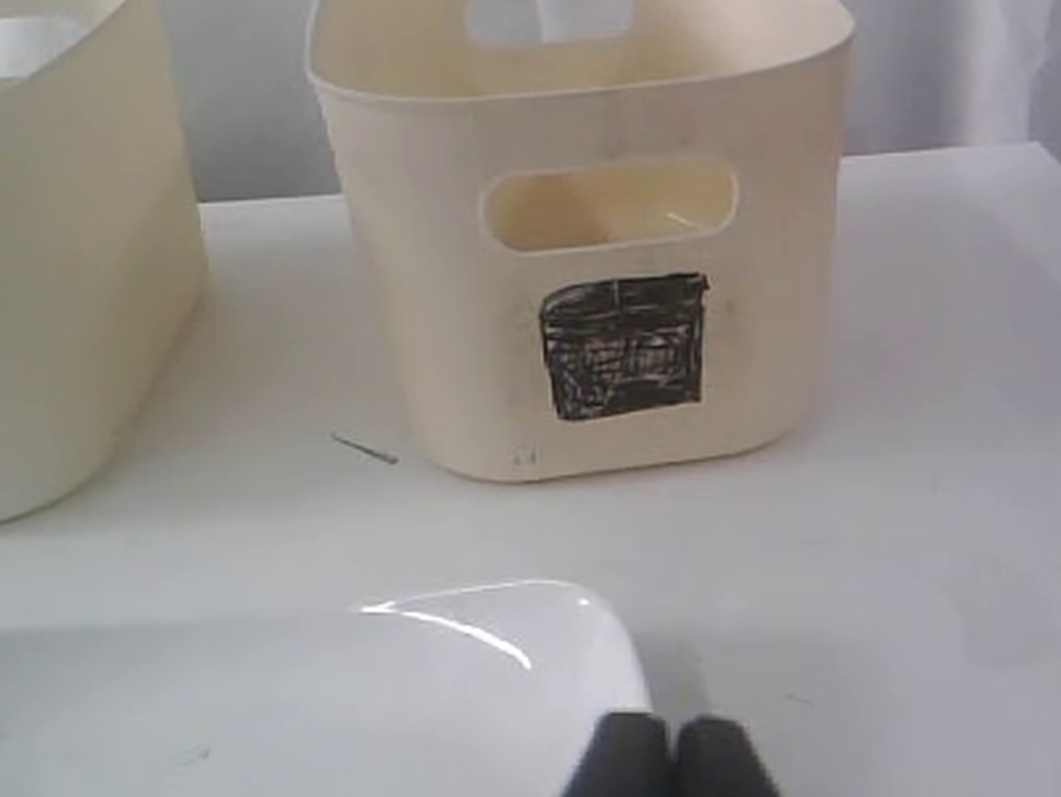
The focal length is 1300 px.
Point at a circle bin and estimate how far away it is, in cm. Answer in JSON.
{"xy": [595, 217], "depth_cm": 61.2}
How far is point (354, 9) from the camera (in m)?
0.530
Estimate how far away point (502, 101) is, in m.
0.359
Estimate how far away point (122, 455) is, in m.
0.498
